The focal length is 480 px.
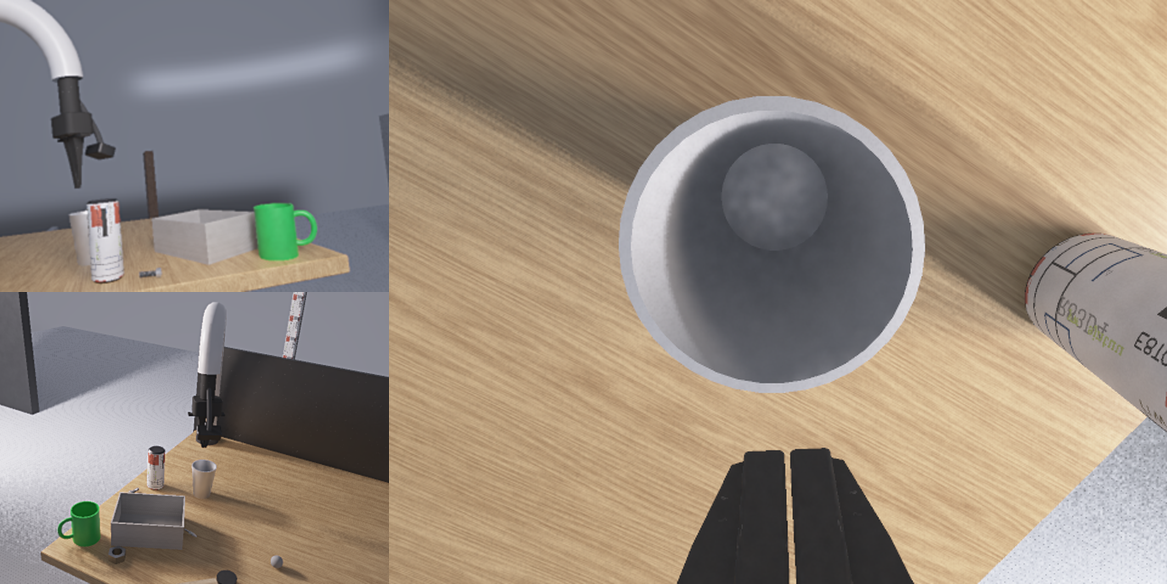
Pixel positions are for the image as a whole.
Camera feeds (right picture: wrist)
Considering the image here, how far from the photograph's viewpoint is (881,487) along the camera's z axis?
0.269 metres

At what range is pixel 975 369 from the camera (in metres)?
0.245

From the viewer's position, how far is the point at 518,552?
0.936 feet

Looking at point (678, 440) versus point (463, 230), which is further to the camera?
point (678, 440)

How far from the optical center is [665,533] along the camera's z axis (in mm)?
280

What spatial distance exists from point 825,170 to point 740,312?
0.243 feet

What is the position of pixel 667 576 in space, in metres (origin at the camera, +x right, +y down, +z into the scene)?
(-0.066, 0.171, 0.291)

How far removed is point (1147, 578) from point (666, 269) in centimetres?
173.2

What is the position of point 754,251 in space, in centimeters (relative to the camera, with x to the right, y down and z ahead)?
(-1.0, -1.8, 21.4)

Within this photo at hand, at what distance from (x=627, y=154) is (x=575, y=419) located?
0.140m

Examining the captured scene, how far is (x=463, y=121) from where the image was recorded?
20.5 centimetres

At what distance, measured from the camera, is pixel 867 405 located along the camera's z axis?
25.2cm

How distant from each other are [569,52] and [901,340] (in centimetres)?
19.4

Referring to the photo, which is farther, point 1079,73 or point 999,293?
point 999,293

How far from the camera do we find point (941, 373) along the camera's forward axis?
0.246 metres

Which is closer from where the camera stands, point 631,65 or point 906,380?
point 631,65

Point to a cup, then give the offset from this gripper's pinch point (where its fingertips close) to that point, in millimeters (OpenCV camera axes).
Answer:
[771, 244], offset (-5, -50, 143)

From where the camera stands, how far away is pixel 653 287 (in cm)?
13.0
